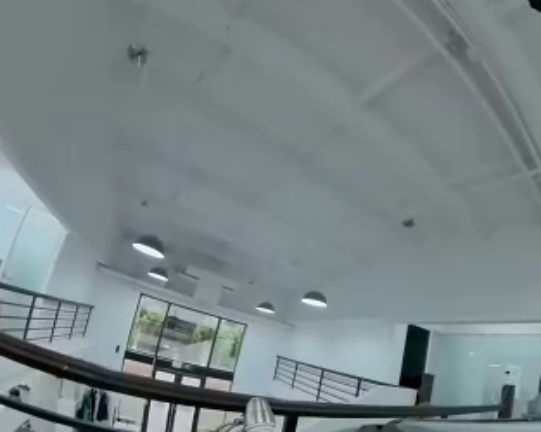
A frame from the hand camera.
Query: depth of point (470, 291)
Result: approx. 283.6 cm
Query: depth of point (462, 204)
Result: approx. 293.2 cm
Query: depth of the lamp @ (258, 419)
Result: approx. 37.6 cm
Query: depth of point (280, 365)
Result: approx. 640.2 cm
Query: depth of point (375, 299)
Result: approx. 442.5 cm
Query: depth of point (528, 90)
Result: approx. 136.8 cm
